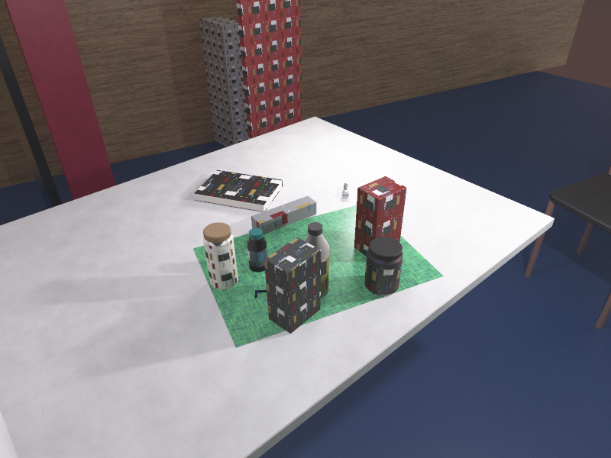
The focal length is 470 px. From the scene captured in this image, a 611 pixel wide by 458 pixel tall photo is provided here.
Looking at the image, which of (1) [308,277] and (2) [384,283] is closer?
(1) [308,277]

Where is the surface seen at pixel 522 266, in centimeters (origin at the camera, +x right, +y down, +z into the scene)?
(108.2, 18.5, 237.0)

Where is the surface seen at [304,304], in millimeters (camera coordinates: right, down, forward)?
(-2, 149, 942)

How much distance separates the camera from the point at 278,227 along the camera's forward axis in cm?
124.2

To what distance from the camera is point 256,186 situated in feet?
4.53

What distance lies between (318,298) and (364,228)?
227 mm

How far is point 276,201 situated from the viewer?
135.7 centimetres

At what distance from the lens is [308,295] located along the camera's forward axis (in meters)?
0.94

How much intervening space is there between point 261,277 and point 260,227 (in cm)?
16.6

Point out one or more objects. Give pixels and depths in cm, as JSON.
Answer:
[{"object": "bottle", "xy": [257, 250], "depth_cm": 106.7}, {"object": "box", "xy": [379, 211], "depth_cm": 105.2}, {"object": "jar", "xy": [383, 266], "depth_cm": 97.9}]

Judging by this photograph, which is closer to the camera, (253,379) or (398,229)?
(253,379)

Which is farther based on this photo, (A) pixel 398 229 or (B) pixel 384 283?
(A) pixel 398 229

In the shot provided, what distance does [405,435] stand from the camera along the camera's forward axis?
1.64m

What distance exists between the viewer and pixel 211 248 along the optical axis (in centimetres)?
98.4

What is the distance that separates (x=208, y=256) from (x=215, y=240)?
1.96 inches

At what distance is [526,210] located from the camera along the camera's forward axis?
1306 mm

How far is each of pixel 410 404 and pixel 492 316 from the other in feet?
2.03

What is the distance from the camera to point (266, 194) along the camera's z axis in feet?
4.41
